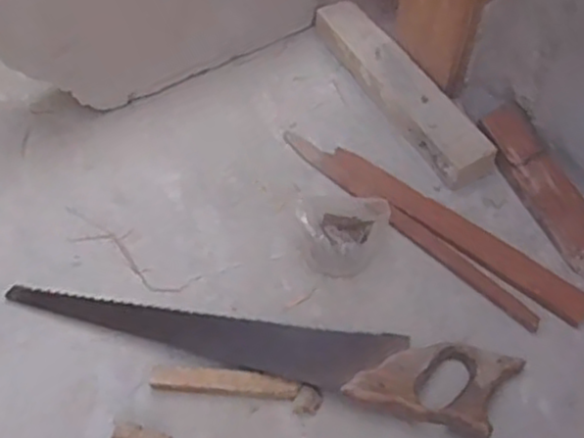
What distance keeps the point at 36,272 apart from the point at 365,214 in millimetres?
322

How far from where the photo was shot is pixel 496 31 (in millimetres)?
785

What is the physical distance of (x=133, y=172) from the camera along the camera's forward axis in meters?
0.810

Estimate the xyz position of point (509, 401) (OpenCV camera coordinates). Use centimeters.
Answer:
(19.9, 16.6, 67.2)

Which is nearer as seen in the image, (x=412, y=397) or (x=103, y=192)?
(x=412, y=397)

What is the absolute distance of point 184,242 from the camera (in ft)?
2.506

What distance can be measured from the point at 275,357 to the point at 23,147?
14.56 inches

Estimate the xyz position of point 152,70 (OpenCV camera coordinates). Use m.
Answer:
(-0.157, -0.170, 0.853)

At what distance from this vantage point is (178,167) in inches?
32.02

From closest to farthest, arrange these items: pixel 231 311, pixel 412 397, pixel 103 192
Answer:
pixel 412 397
pixel 231 311
pixel 103 192

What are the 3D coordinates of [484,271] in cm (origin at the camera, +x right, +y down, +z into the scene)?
(19.3, 5.3, 73.0)

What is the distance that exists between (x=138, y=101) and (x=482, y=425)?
518 millimetres

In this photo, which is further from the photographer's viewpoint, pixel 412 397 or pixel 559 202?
pixel 559 202

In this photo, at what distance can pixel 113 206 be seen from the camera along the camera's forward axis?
30.99 inches

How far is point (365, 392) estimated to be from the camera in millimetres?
644

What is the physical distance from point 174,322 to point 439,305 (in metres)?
0.251

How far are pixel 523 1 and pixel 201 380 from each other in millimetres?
484

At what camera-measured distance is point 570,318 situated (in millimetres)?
707

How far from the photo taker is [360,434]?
66.0 centimetres

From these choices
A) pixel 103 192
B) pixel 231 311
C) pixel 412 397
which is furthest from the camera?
pixel 103 192

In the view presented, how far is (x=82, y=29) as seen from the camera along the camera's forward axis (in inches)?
30.23

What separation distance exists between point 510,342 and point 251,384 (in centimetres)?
24.4

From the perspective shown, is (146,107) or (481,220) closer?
(481,220)
